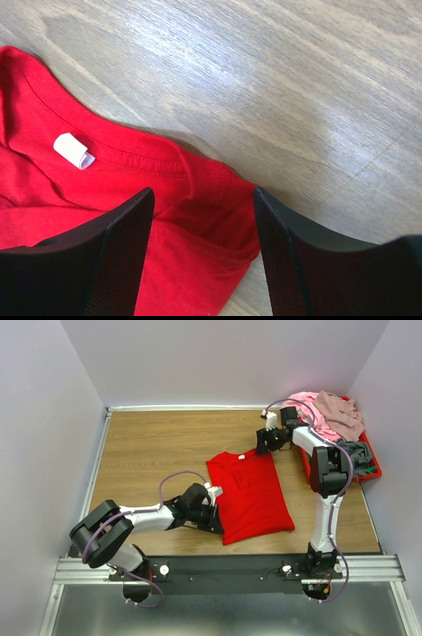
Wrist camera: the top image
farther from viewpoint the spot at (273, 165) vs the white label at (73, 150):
The white label at (73, 150).
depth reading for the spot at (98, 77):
167 mm.
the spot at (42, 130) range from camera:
184 mm.
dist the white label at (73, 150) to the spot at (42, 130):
34 mm.
